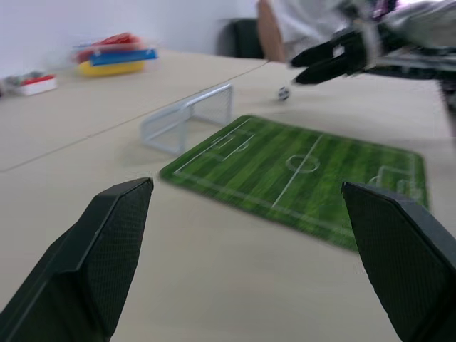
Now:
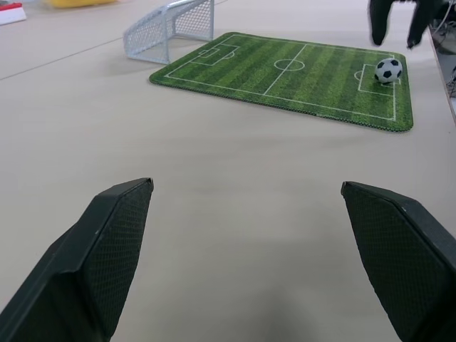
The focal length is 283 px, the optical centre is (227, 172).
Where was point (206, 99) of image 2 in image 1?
[214, 207]
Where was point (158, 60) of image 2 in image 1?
[172, 150]
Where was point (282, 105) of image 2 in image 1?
[291, 224]
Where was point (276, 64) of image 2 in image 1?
[289, 162]
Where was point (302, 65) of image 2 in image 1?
[316, 165]
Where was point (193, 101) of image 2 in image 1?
[200, 209]
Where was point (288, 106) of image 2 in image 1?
[298, 226]
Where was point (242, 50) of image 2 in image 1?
[256, 139]
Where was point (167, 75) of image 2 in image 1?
[177, 171]
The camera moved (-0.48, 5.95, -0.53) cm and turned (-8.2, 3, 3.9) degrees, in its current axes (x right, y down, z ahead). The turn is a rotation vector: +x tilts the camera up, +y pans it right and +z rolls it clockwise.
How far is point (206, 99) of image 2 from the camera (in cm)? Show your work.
Match in image 1: (214, 207)
Lens distortion: small
Without the rotation = (214, 207) rotated by (8.2, -3, -3.9) degrees = (200, 168)
Disparity in y = 168 - 99 = 69 px
Pixels from centre = 168 - 172 = -4 px
Depth = (focal length · move down - pixels from centre · move ahead) / disparity = (283 · 5.95 - (-4) · (-0.53)) / 69 = (1683.85 - 2.12) / 69 = 1681.73 / 69 = 24.4 cm
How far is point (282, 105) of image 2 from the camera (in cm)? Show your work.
Match in image 1: (291, 224)
Lens distortion: small
Without the rotation = (291, 224) rotated by (8.2, -3, -3.9) degrees = (277, 179)
Disparity in y = 179 - 105 = 74 px
Pixels from centre = 179 - 172 = 7 px
Depth = (focal length · move down - pixels from centre · move ahead) / disparity = (283 · 5.95 - 7 · (-0.53)) / 74 = (1683.85 - (-3.71)) / 74 = 1687.56 / 74 = 22.8 cm
